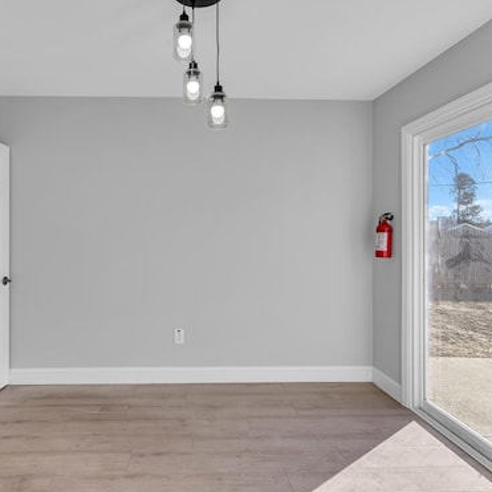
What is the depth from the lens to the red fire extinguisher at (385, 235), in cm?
345.8
